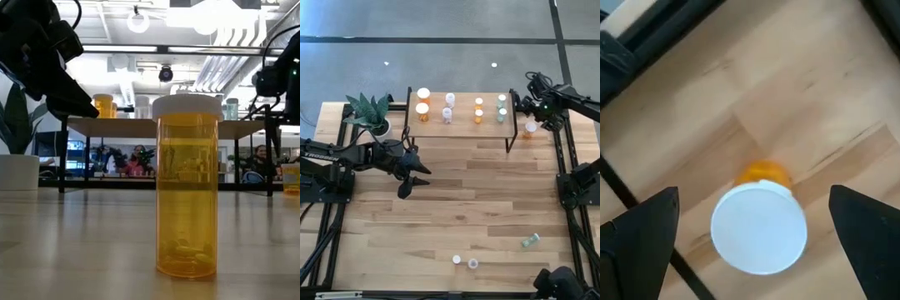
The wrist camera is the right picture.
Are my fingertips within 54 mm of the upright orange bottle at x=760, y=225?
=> yes
